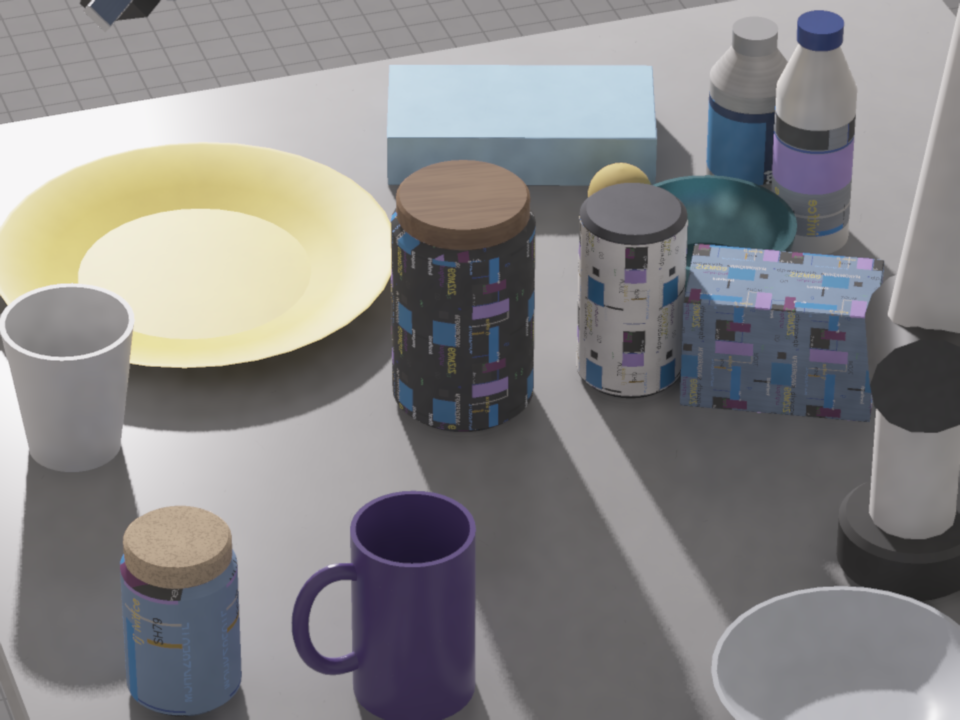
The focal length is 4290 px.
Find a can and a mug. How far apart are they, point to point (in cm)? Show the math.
Can: pixel (631, 289), depth ≈ 261.4 cm
Mug: pixel (404, 607), depth ≈ 236.2 cm
Difference in the image plane ≈ 22.4 cm
Depth difference = 261.4 - 236.2 = 25.2 cm
Distance = sqrt(difference in the image plane^2 + depth difference^2) = sqrt(22.4^2 + 25.2^2) = 33.7 cm
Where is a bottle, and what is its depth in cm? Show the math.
Location: (816, 134)
Opposite edges: (775, 129), (854, 134)
Size in pixels = sqrt((854 - 775)^2 + (134 - 129)^2) = 79 px
True size ≈ 5.1 cm
Distance from the camera = focal length * true size / size in pixels = 4290 * 5.1 / 79 = 276.9 cm
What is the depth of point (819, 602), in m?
2.460
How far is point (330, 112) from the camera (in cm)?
294.0
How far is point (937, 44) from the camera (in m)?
3.016
